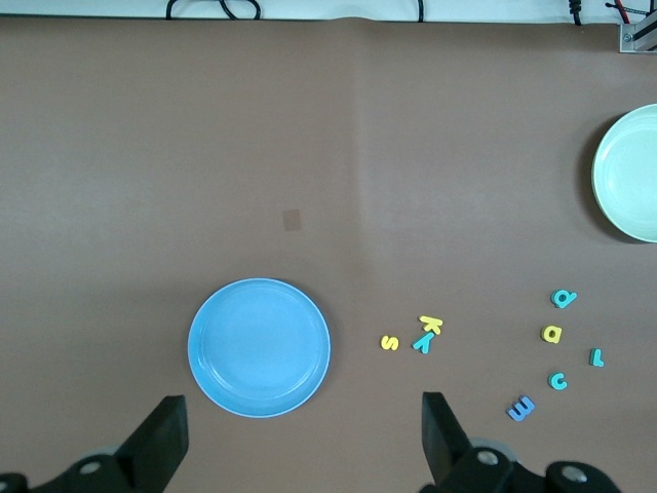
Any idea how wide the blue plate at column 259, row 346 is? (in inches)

7.9

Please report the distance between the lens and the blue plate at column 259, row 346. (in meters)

0.572

